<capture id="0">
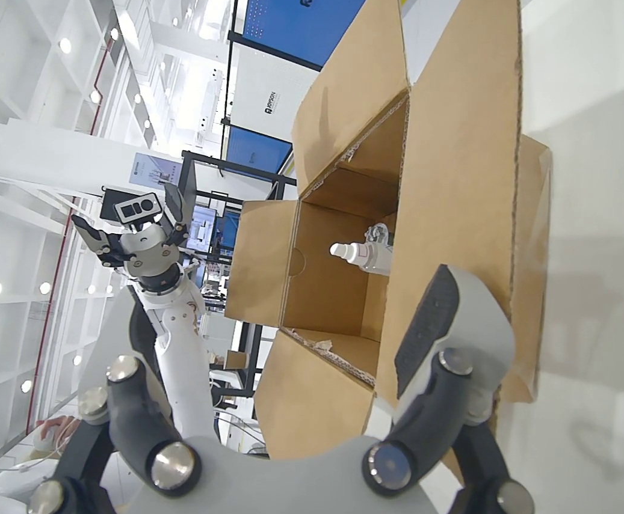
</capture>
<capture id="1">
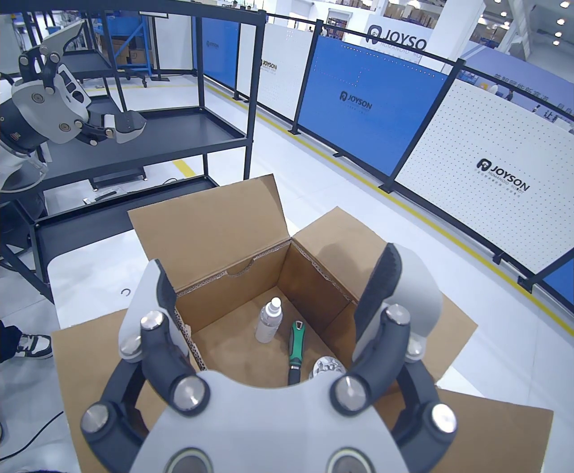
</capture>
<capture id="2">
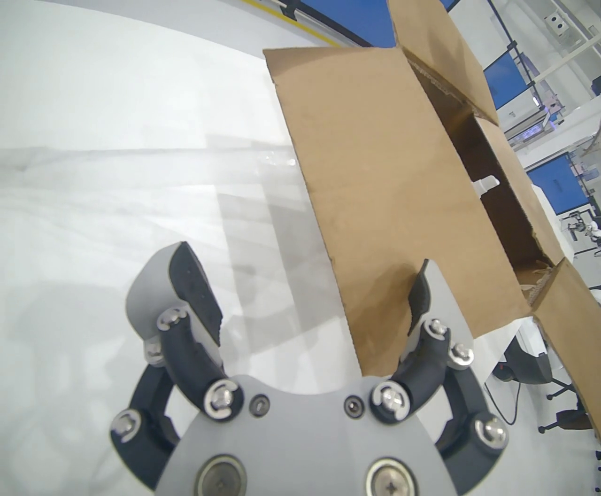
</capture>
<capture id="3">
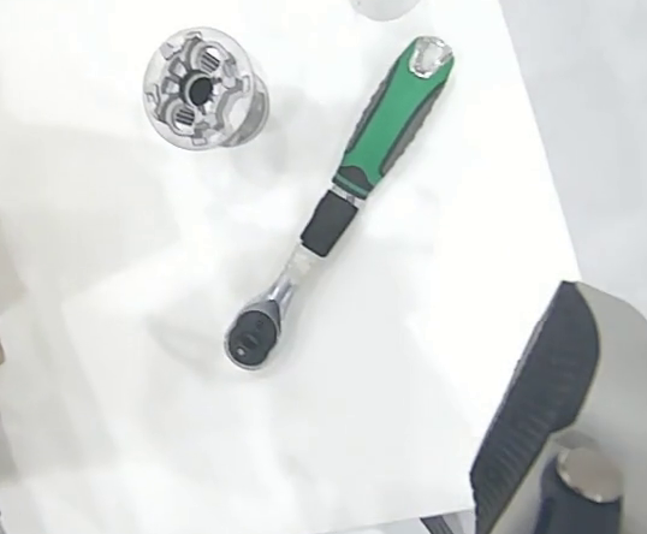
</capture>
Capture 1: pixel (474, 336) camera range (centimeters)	126
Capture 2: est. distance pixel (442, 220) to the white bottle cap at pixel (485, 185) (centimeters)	19
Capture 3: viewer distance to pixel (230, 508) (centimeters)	37
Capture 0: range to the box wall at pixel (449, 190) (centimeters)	14
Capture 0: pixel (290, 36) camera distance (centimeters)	249
